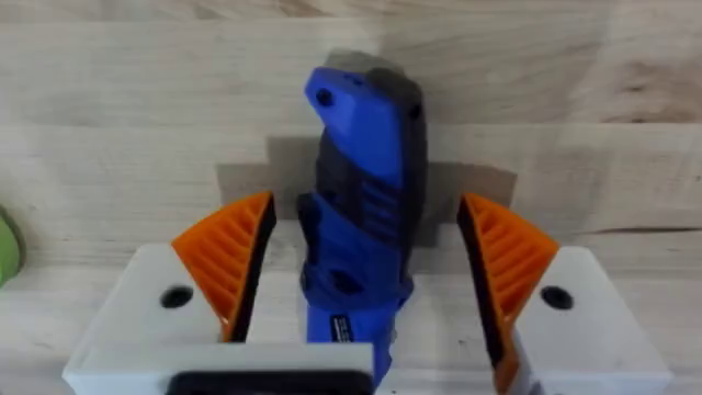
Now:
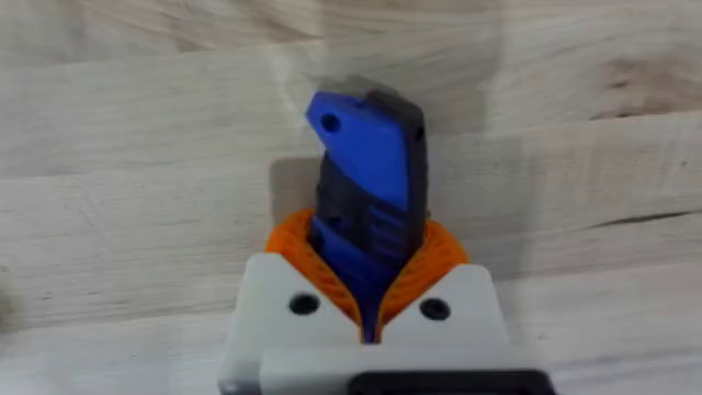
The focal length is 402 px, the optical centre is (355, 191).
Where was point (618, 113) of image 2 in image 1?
[632, 118]
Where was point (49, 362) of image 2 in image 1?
[67, 299]
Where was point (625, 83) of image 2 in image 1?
[643, 88]
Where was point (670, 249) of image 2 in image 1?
[677, 265]
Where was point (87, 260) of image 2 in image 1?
[103, 209]
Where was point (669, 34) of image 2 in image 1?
[695, 40]
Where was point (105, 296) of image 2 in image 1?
[118, 244]
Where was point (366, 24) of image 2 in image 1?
[378, 5]
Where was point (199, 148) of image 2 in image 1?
[210, 113]
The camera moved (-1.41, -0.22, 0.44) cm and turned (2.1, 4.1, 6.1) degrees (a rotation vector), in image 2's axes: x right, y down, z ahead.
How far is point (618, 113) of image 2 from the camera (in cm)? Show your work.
In image 1: (632, 118)
Lens distortion: small
Corrected for the turn = (632, 118) rotated by (-2.1, -4.1, -6.1) degrees = (582, 110)
Disparity in x = 582 - 618 = -36 px
Pixels from centre = 582 - 355 = 227 px
Depth = (focal length · move right - pixels from centre · move ahead) / disparity = (402 · (-1.41) - 227 · 0.44) / (-36) = (-566.82 - 99.88) / (-36) = -666.7 / (-36) = 18.5 cm
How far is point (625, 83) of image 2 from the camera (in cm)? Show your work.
In image 1: (643, 88)
Lens distortion: small
Corrected for the turn = (643, 88) rotated by (-2.1, -4.1, -6.1) degrees = (588, 81)
Disparity in x = 588 - 625 = -37 px
Pixels from centre = 588 - 355 = 233 px
Depth = (focal length · move right - pixels from centre · move ahead) / disparity = (402 · (-1.41) - 233 · 0.44) / (-37) = (-566.82 - 102.52) / (-37) = -669.34 / (-37) = 18.1 cm
